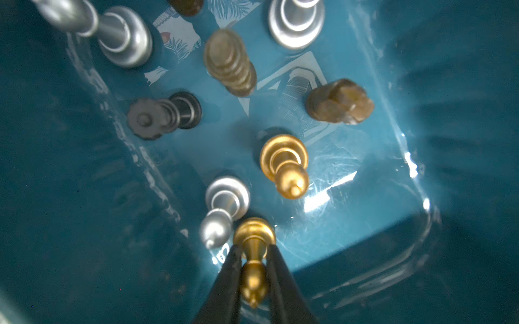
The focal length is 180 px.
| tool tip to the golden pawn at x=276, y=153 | 5.2 cm |
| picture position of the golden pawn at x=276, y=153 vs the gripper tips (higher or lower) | higher |
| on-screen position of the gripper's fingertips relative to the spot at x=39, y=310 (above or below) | above |
